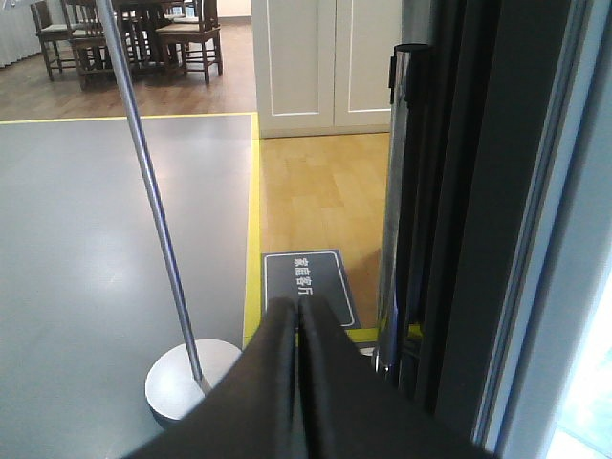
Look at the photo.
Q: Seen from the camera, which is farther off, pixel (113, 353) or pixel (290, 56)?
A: pixel (290, 56)
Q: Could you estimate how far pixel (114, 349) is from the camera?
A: 136 cm
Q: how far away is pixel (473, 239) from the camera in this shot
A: 31 cm
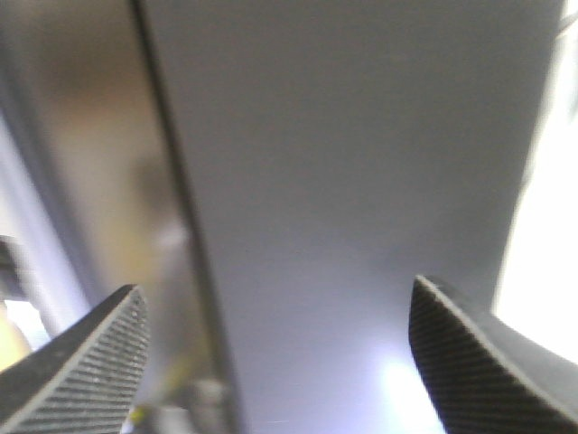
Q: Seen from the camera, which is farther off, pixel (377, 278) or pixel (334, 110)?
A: pixel (377, 278)
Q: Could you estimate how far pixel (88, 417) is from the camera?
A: 8 cm
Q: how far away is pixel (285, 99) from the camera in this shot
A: 46 cm
